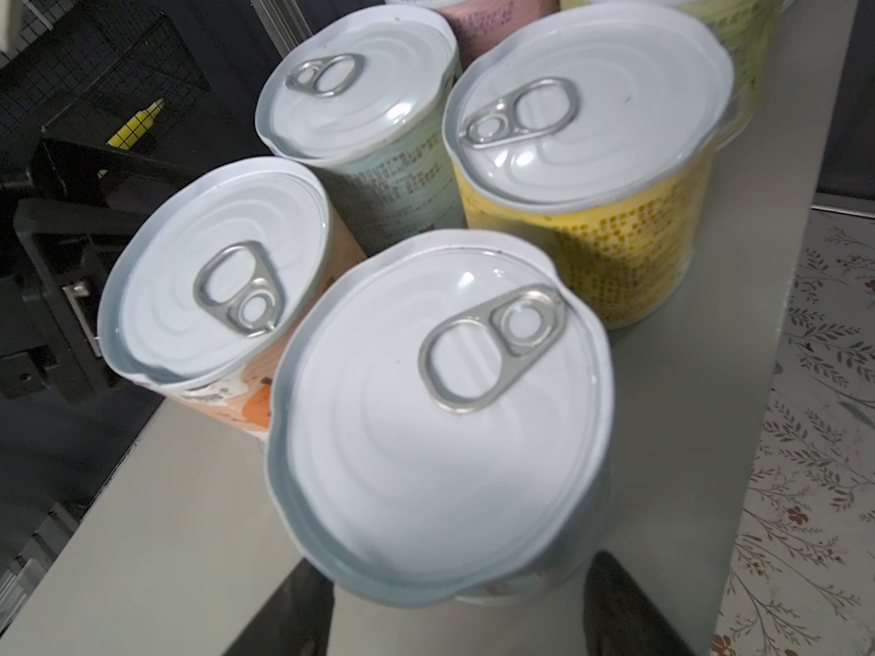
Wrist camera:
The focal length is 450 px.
How wide does the silver pull-tab lid @ (537, 297) measure in meters?
Approximately 0.017 m.

I'd like the real length of the silver pull-tab lid @ (537, 297), please. Measure in meters.
Roughly 0.031 m.

From this vantage point, how far off is the silver pull-tab lid @ (537, 297) in meters?
I'd estimate 0.090 m.

From the camera, how far is the floor can @ (444, 400) in meters?
I'd estimate 0.085 m.

